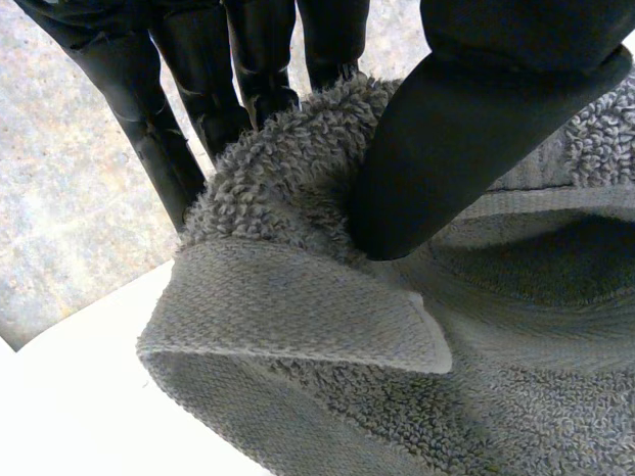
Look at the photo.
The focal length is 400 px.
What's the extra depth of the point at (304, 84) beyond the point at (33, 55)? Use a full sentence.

Behind the point at (33, 55), at a greater camera distance, sits the point at (304, 84), by 117mm.

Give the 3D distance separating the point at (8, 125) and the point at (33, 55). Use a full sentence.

In the real scene, the point at (8, 125) and the point at (33, 55) are separated by 97mm, point to point.

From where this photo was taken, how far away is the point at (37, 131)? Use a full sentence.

From the lens, the point at (37, 131) is about 542mm away.

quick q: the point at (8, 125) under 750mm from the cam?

Yep.

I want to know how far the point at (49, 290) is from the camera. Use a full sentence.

The z-distance from the camera to the point at (49, 290) is 593mm.

